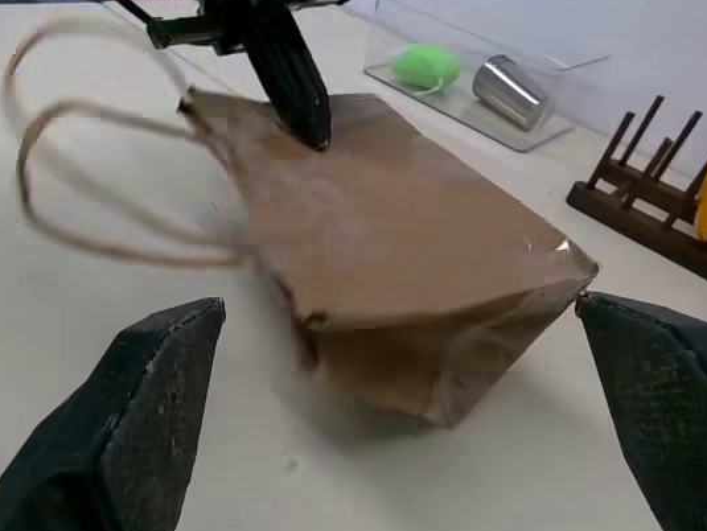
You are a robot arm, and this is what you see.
**Question:** Camera distance of the surface at (356, 225)? No need to be exact.
**Answer:** 0.24 m

**Question:** So how far away from us is the surface at (473, 408) in this picture? No need to be exact.
**Answer:** 0.27 m

**Question:** depth of the surface at (163, 387)
No need to be exact.
**Answer:** 0.07 m

**Question:** is the surface at (333, 143) further away than 0.4 m from cam
**Answer:** no

**Question:** Could you estimate how far the surface at (407, 161) is from the camera? No need to be exact.
**Answer:** 0.28 m

**Question:** what is distance of the surface at (146, 493) to the camera
No need to be exact.
**Answer:** 0.07 m

**Question:** What is the direct line distance between the surface at (473, 408) and the surface at (333, 143)? No need to be exact.
**Answer:** 0.16 m

